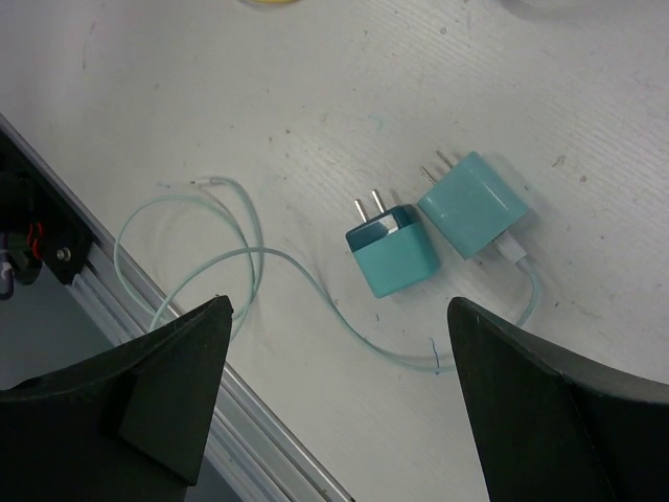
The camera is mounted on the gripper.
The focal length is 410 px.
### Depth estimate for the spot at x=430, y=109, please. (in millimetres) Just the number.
240

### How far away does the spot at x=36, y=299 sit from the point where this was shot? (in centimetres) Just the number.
45.8

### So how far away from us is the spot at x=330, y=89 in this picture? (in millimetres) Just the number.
266

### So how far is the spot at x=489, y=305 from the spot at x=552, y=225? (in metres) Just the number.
0.057

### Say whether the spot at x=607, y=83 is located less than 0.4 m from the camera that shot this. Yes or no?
yes

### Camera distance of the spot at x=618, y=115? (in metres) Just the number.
0.200

